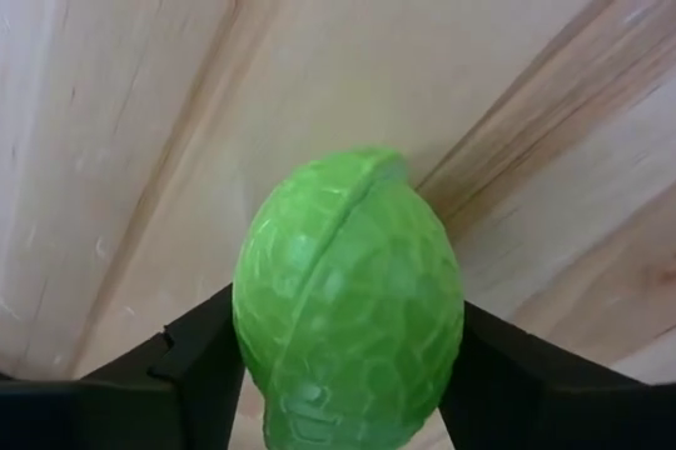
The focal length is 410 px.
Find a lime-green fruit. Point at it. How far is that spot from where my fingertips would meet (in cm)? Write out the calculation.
Where the fingertips would meet: at (331, 300), depth: about 11.0 cm
Lime-green fruit: at (347, 300), depth: about 6.4 cm
Forward = object depth - fingertip depth = 6.4 - 11.0 = -4.6 cm
Right of the fingertips: about -0.2 cm
Down from the fingertips: about -0.8 cm
Straight-line distance = sqrt(forward^2 + right^2 + down^2) = sqrt((-4.6)^2 + (-0.2)^2 + (-0.8)^2) = 4.7 cm
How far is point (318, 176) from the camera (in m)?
0.073
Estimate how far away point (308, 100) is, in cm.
9.4
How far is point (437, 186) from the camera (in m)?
0.101
